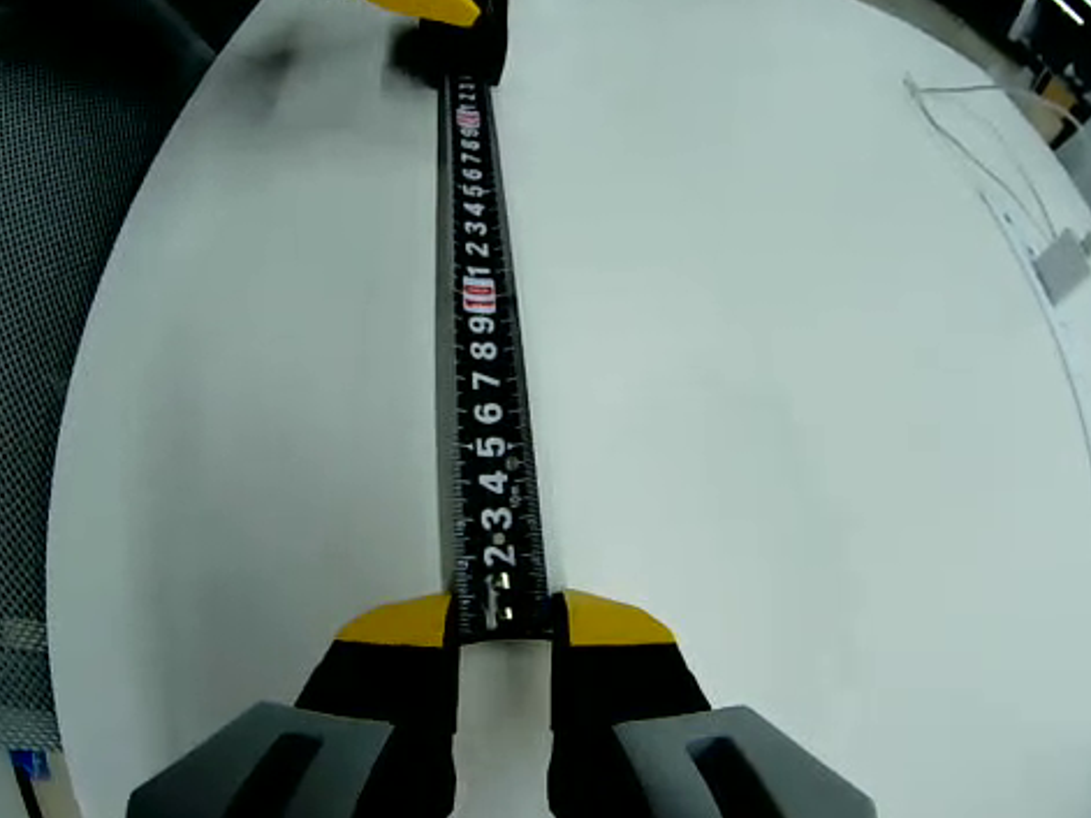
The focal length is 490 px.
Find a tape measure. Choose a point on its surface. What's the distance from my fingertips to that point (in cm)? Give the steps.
Where the fingertips would meet: at (521, 576), depth ≈ 12.5 cm
Tape measure: at (503, 596), depth ≈ 10.4 cm
Ahead = object depth - fingertip depth = 10.4 - 12.5 = -2.1 cm
Right of the fingertips ≈ -0.5 cm
Down from the fingertips ≈ -0.5 cm
Straight-line distance = sqrt(ahead^2 + right^2 + down^2) = sqrt((-2.1)^2 + (-0.5)^2 + (-0.5)^2) = 2.2 cm
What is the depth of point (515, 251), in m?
0.173
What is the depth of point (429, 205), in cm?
18.3
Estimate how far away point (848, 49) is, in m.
0.277
